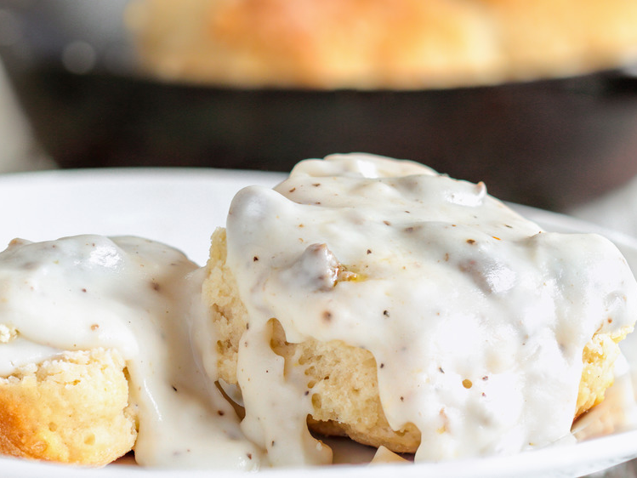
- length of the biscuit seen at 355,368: 2.6 in
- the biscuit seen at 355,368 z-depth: 8.9 in
